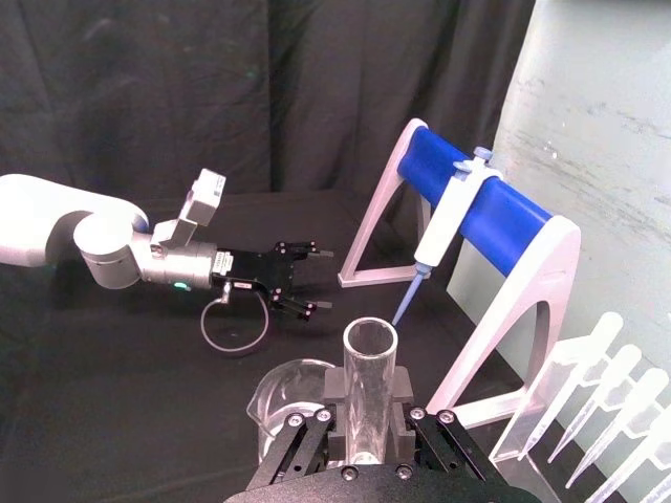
<question>depth check: the spot at pixel (163, 307) vs the spot at pixel (481, 125), which is farther</question>
<answer>the spot at pixel (481, 125)</answer>
<question>From where the camera stands, is the spot at pixel (132, 456) or the spot at pixel (80, 42) closer?</question>
<answer>the spot at pixel (132, 456)</answer>
<question>Estimate how far from the lens the spot at pixel (619, 259) is. Give it in cm. Round it.</question>
<answer>around 71 centimeters</answer>
